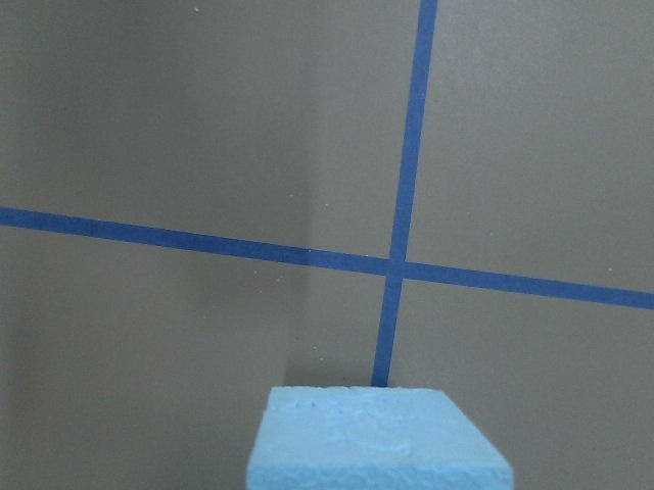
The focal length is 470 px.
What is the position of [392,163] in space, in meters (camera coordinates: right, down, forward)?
(0.038, -0.049, 0.276)

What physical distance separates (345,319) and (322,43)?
0.16m

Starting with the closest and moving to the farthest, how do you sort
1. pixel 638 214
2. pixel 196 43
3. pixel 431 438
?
pixel 431 438, pixel 196 43, pixel 638 214

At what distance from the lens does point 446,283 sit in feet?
0.93

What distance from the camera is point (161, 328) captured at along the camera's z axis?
0.893 feet

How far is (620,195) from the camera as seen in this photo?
286mm

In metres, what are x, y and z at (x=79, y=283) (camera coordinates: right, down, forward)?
(-0.140, 0.020, 0.267)

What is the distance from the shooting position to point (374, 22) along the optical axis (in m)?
0.27

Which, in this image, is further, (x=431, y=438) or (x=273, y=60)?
(x=273, y=60)

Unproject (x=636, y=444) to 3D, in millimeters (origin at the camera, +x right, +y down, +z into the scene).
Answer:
(194, 124, 295)

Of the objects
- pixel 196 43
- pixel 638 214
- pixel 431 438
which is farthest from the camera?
pixel 638 214

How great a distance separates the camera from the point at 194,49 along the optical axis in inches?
10.44

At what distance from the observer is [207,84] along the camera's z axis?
26.7 centimetres

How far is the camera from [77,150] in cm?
26.4

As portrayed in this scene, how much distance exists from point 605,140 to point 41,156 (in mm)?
326

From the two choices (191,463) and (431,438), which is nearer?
(431,438)

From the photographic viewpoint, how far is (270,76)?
0.27 meters

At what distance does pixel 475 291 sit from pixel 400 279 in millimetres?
46

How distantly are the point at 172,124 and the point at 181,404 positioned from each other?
0.16m

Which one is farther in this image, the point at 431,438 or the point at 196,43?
the point at 196,43

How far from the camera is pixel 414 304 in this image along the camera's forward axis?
0.28 m

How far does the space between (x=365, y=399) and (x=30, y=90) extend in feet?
0.80

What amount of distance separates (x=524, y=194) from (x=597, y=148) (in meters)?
0.05
